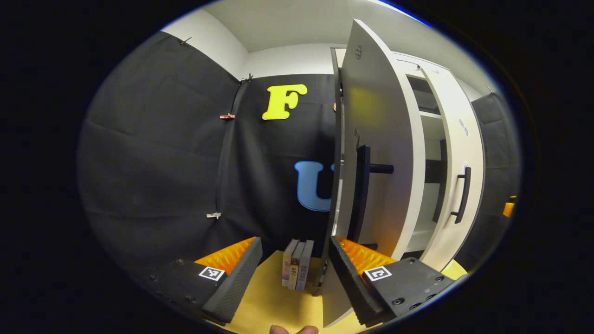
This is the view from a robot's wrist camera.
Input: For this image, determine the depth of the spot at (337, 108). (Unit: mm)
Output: 352 mm from the camera.
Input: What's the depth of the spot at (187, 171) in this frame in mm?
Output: Roughly 622 mm from the viewpoint.
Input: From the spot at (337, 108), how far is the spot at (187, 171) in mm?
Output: approx 750 mm
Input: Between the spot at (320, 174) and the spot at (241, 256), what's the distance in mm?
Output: It comes to 773 mm.
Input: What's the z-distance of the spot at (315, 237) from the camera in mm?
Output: The depth is 823 mm.
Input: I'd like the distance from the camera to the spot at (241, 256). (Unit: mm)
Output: 96 mm.
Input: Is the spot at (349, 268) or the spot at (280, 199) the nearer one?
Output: I'd say the spot at (349, 268).
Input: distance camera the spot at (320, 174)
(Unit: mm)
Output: About 845 mm from the camera.
